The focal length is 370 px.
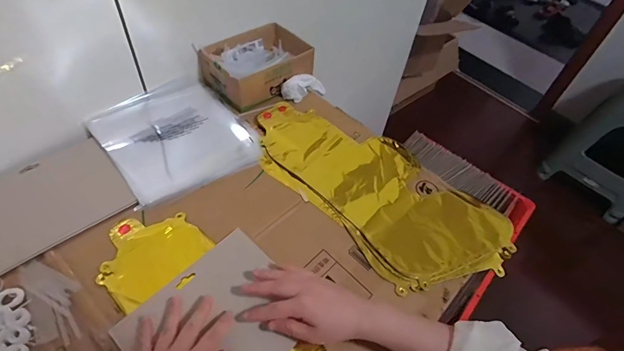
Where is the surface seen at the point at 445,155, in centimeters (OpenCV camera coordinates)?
(37.3, -5.6, 103.5)

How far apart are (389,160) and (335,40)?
931 millimetres

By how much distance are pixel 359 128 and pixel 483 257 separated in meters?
0.302

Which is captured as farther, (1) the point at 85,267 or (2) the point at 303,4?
(2) the point at 303,4

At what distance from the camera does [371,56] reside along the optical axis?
1.427 metres

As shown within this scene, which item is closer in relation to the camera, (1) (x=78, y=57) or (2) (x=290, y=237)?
(2) (x=290, y=237)

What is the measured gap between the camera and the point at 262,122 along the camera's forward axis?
0.663 meters

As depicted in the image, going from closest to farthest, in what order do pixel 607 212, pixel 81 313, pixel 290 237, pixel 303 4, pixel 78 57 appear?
1. pixel 81 313
2. pixel 290 237
3. pixel 78 57
4. pixel 303 4
5. pixel 607 212

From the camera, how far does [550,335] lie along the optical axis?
1.868 meters

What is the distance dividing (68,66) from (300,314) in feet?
1.718

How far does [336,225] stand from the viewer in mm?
549

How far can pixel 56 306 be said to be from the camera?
43.6 cm

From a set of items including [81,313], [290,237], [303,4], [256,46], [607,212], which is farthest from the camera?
[607,212]

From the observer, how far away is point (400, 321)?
0.417m

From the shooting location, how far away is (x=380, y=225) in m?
0.551

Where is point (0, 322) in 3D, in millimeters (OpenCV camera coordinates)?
(-350, 166, 417)

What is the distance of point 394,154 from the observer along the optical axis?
2.112 feet

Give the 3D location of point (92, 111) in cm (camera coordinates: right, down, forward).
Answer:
(-37.1, -10.9, 62.5)

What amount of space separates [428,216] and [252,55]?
47.0 cm

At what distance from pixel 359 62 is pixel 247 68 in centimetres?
80.9

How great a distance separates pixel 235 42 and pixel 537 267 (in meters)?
1.965

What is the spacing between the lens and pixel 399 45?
1.359 meters

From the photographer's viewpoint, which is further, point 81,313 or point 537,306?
point 537,306
